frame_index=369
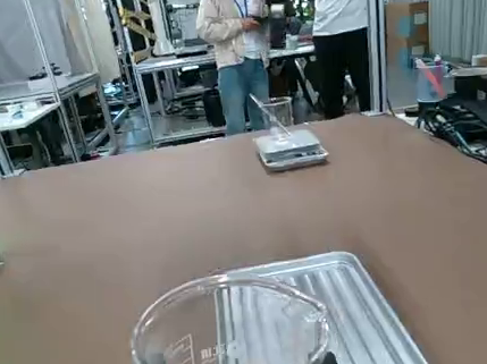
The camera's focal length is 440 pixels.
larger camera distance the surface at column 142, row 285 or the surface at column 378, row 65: surface at column 378, row 65
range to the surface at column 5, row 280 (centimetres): 71.2
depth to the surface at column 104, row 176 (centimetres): 118.0
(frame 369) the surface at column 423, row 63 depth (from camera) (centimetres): 124.6
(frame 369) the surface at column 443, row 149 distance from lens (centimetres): 98.2
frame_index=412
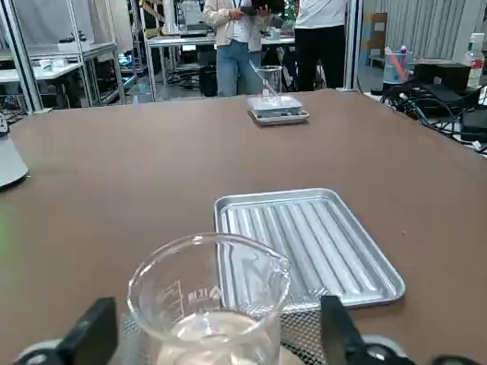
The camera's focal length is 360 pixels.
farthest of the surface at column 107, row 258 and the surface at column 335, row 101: surface at column 335, row 101
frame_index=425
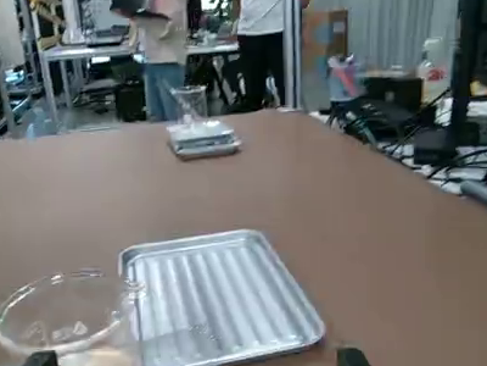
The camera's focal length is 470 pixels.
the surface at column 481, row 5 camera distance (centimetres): 106.8
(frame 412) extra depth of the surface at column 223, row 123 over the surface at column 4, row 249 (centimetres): 50.8
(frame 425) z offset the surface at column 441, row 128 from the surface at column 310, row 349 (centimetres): 67.7
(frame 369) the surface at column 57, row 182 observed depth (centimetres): 120.0
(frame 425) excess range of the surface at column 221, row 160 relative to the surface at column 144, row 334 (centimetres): 56.5
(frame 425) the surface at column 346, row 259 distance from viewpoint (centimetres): 61.7
